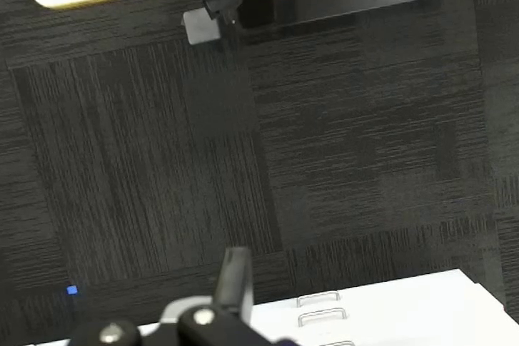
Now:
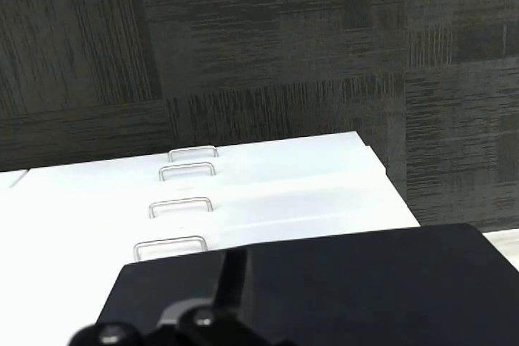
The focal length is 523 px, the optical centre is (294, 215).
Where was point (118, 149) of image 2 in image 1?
hidden
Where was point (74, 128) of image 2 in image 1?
[207, 280]
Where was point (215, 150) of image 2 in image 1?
[337, 294]
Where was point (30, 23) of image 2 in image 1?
[177, 198]
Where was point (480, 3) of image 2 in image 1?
out of view
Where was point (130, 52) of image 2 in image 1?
[256, 214]
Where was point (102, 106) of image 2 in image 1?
hidden
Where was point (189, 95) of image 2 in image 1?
[305, 245]
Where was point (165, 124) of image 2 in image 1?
[285, 272]
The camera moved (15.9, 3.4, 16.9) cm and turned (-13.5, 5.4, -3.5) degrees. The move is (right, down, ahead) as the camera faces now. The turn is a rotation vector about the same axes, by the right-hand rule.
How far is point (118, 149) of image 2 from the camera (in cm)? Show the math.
Same point in image 1: hidden, so can't triangulate
Depth: about 135.4 cm
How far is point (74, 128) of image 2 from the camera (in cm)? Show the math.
Same point in image 1: (207, 280)
Lens distortion: small
Corrected for the turn = (207, 280) rotated by (13.5, -5.4, 3.5) degrees = (155, 149)
Shift in x = 155 - 74 = 81 px
Pixels from centre = 155 - 294 = -139 px
Depth = (focal length * move right - pixels from centre * move ahead) / shift = (523 * 15.9 - (-139) * 16.9) / 81 = (8315.7 - (-2349.1)) / 81 = 10664.8 / 81 = 131.7 cm
